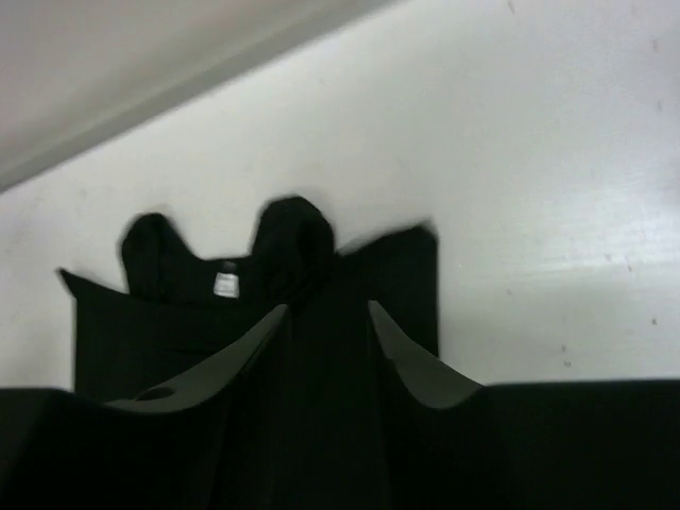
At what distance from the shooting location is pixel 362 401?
288 mm

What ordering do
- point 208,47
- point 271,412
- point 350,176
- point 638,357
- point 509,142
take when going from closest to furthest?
point 271,412 → point 638,357 → point 509,142 → point 350,176 → point 208,47

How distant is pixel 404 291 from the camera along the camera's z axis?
27.7 cm

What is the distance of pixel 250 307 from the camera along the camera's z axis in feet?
1.123

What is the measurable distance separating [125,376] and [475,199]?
0.377 meters

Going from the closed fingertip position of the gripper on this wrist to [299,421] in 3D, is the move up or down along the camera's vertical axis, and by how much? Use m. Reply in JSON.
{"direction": "down", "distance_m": 0.102}

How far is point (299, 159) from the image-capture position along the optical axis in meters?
0.329

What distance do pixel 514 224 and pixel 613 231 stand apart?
50 millimetres

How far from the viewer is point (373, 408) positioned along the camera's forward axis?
28.4cm

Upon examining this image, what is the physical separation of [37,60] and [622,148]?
0.461 meters

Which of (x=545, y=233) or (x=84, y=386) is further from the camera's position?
(x=84, y=386)

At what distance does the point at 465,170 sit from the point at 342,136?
97mm

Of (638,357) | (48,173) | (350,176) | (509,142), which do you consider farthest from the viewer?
(48,173)

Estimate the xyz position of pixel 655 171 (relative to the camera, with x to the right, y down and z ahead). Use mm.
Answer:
(163, -45, 214)

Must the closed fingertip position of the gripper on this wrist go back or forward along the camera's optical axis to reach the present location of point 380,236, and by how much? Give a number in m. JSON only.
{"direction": "forward", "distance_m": 0.141}

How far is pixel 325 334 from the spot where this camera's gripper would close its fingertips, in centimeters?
16.1

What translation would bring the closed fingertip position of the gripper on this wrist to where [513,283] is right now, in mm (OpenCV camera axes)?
(106, -5, 97)

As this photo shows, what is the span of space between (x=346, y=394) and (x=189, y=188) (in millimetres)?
239

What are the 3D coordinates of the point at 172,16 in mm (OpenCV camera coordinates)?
(-134, -191, 326)

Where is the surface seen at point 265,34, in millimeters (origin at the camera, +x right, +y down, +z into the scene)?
(-65, -190, 351)

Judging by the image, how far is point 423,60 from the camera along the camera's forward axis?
28.2cm

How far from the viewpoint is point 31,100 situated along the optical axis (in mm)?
434

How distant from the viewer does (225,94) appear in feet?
1.231

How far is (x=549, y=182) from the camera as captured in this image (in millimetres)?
239

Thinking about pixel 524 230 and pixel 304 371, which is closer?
pixel 524 230

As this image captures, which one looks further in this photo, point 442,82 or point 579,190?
point 442,82

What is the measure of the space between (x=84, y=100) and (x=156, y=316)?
24.7cm
